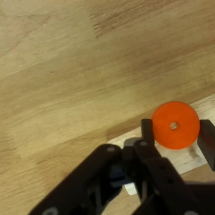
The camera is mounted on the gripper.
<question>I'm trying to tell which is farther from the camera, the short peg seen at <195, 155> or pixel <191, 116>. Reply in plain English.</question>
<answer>Of the short peg seen at <195, 155> and pixel <191, 116>, the more distant from the viewpoint is the short peg seen at <195, 155>.</answer>
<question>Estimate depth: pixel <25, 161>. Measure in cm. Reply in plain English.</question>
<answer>Along the camera's viewing axis, pixel <25, 161> is 21.9 cm out.</answer>
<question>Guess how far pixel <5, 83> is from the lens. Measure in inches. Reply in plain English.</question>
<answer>From the viewpoint of this photo, pixel <5, 83> is 8.6 in away.</answer>
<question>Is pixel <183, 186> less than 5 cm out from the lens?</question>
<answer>Nope.</answer>
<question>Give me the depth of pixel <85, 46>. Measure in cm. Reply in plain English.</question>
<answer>Looking through the camera, pixel <85, 46> is about 20.6 cm away.</answer>
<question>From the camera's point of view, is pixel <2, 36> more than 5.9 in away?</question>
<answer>Yep.</answer>
